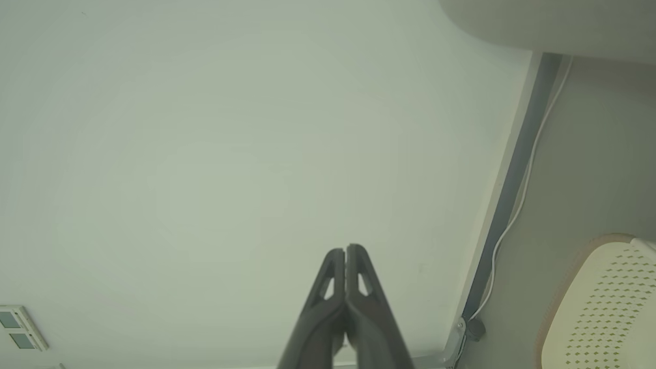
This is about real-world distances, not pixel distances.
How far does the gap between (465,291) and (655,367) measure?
506 mm

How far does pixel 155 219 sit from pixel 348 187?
46.3 cm

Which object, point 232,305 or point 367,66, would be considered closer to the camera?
point 367,66

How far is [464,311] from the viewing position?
0.93 meters

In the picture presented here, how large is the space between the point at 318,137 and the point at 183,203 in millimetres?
349

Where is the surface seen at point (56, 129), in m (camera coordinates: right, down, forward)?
(-0.552, -0.111, 0.678)

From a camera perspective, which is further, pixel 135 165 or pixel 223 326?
pixel 223 326

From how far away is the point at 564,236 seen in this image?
636mm

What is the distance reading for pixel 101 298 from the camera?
0.84m

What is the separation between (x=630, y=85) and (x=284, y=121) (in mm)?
631

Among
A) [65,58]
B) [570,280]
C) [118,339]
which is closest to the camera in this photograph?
[570,280]

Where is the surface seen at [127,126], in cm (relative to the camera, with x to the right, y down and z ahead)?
(-41.2, -11.6, 69.0)

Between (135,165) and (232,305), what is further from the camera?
(232,305)

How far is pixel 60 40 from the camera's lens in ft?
2.05

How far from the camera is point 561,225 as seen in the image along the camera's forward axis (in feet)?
2.13

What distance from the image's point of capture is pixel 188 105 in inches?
26.99

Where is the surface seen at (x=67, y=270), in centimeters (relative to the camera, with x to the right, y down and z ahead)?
(-65.9, 21.7, 79.9)

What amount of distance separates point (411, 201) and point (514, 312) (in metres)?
0.40

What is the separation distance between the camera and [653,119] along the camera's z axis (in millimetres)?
474

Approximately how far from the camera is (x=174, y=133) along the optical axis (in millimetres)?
703

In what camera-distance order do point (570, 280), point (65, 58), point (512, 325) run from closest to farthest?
1. point (570, 280)
2. point (65, 58)
3. point (512, 325)

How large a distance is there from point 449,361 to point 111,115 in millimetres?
1158

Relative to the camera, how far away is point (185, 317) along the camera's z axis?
0.88 metres
